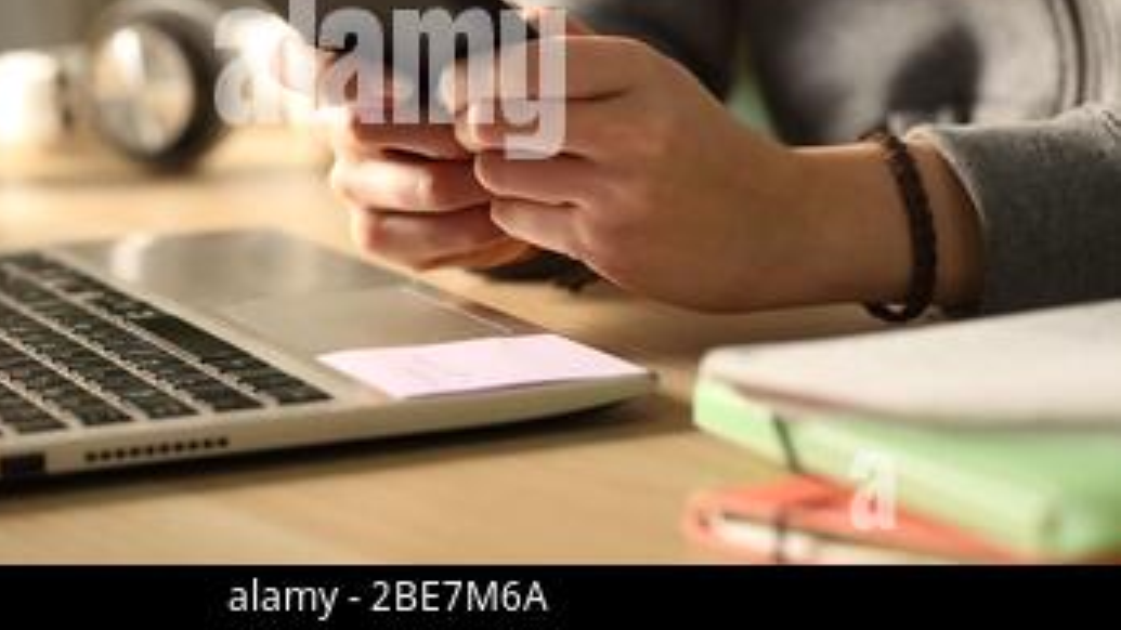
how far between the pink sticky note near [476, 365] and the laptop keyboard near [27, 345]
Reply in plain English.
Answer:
Straight-line distance, the pink sticky note near [476, 365] to the laptop keyboard near [27, 345]: 0.15 m.
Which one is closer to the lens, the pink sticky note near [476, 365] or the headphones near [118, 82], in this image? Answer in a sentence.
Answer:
Checking the pink sticky note near [476, 365] against the headphones near [118, 82], the one with less depth is the pink sticky note.
